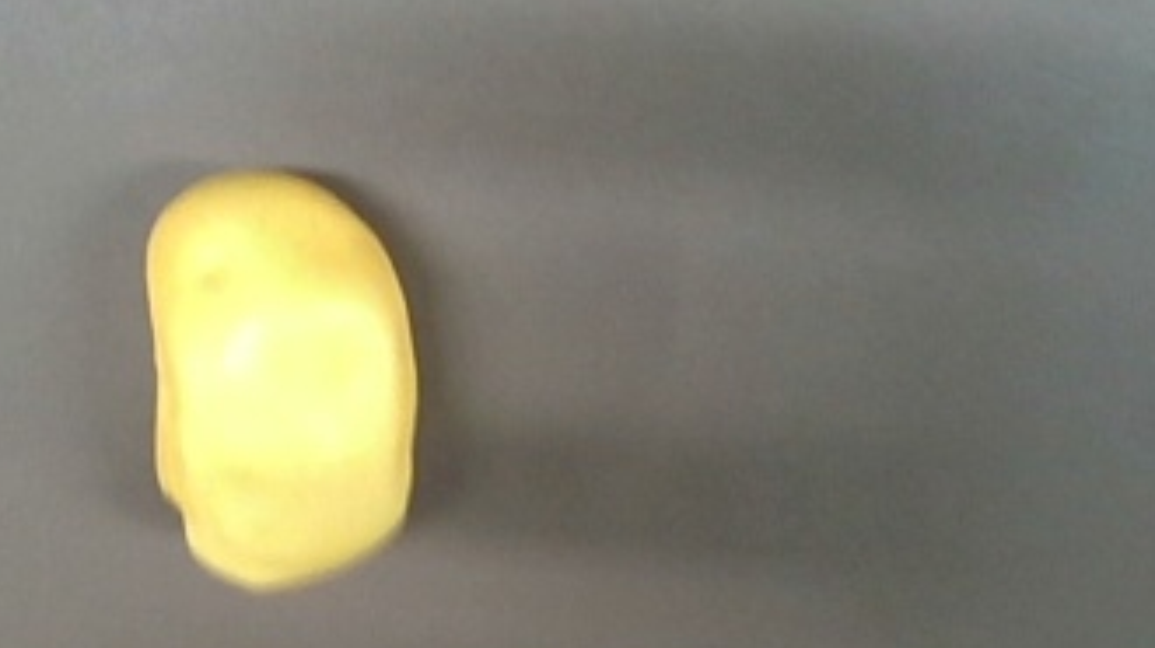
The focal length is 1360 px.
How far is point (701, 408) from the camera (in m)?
0.31
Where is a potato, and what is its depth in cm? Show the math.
Location: (281, 383)
Edges: (273, 174), (296, 586)
Apparent size = √((296 − 273)² + (586 − 174)²) = 413 px
Actual size ≈ 8.5 cm
Distance from the camera = focal length × actual size ÷ apparent size = 1360 × 8.5 ÷ 413 = 28.0 cm
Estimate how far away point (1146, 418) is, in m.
0.31
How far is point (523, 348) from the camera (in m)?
0.31
